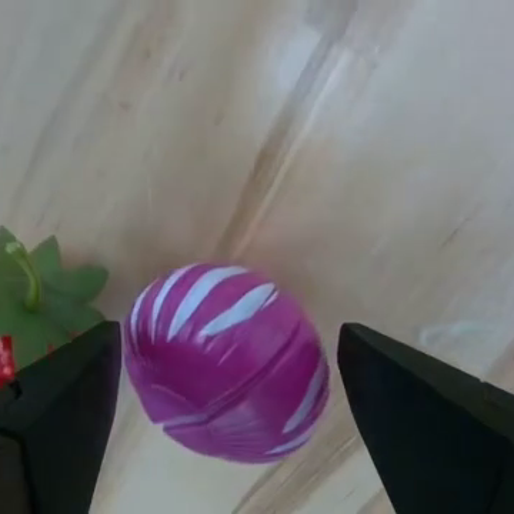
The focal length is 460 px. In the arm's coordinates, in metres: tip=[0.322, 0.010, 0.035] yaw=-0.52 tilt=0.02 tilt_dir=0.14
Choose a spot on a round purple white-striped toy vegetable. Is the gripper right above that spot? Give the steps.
Round purple white-striped toy vegetable: pixel (222, 360)
Going straight down, the gripper lands at: (232, 342)
Offset right in the image ≈ -0.003 m
Offset up in the image ≈ -0.003 m
Image right, in the arm's axes = (cos(yaw), sin(yaw)) = (cos(-0.52), sin(-0.52)) = (0.868, -0.497)
Image up, in the arm's axes = (-sin(yaw), cos(yaw)) = (0.497, 0.868)
Move = offset right · image right + offset up · image up = -0.003 · (0.868, -0.497) + (-0.003) · (0.497, 0.868) = (-0.004, -0.001) m
Target = tip + move = (0.322, 0.010) + (-0.004, -0.001) = (0.318, 0.009) m
Distance to move = √((-0.004)² + (-0.001)²) = 0.004 m
Lined up (within 0.02 m)? 0.004 < 0.02, so yes
